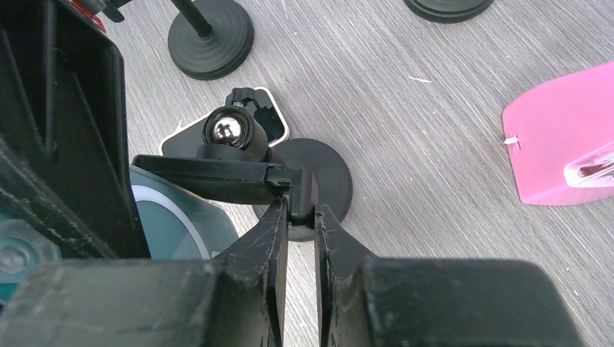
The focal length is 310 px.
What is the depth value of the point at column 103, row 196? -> 85 mm
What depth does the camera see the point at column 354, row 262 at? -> 80 mm
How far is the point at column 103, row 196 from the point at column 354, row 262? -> 70 mm
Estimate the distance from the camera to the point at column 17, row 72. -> 80 mm
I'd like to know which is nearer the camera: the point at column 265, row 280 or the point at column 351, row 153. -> the point at column 265, row 280
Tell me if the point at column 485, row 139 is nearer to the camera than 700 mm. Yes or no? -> yes
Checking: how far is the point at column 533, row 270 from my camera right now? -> 34 mm
